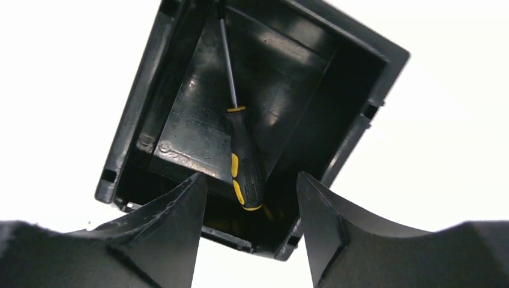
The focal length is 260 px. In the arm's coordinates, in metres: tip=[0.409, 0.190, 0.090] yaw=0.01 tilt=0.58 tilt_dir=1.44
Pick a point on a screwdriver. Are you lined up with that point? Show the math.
Screwdriver: pixel (243, 162)
Going straight down, the gripper lands at: (247, 150)
Offset right in the image ~ -0.003 m
Offset up in the image ~ -0.010 m
Image right, in the arm's axes = (cos(yaw), sin(yaw)) = (cos(0.01), sin(0.01)) = (1.000, 0.010)
Image up, in the arm's axes = (-sin(yaw), cos(yaw)) = (-0.010, 1.000)
Move = offset right * image right + offset up * image up = -0.003 * (1.000, 0.010) + (-0.010) * (-0.010, 1.000) = (-0.003, -0.010) m
New position = tip + move = (0.409, 0.190) + (-0.003, -0.010) = (0.406, 0.180) m
Length of the move = sqrt((-0.003)**2 + (-0.010)**2) = 0.010 m
Lined up (within 0.02 m)? 0.010 < 0.02, so yes
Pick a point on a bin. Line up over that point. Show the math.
Bin: pixel (360, 90)
Going straight down, the gripper lands at: (247, 150)
Offset right in the image ~ 0.062 m
Offset up in the image ~ 0.047 m
Image right, in the arm's axes = (cos(yaw), sin(yaw)) = (cos(0.01), sin(0.01)) = (1.000, 0.010)
Image up, in the arm's axes = (-sin(yaw), cos(yaw)) = (-0.010, 1.000)
Move = offset right * image right + offset up * image up = 0.062 * (1.000, 0.010) + 0.047 * (-0.010, 1.000) = (0.062, 0.048) m
New position = tip + move = (0.409, 0.190) + (0.062, 0.048) = (0.471, 0.238) m
Length of the move = sqrt(0.062**2 + 0.048**2) = 0.078 m
Lined up already (within 0.02 m)? 0.078 >= 0.02, so no
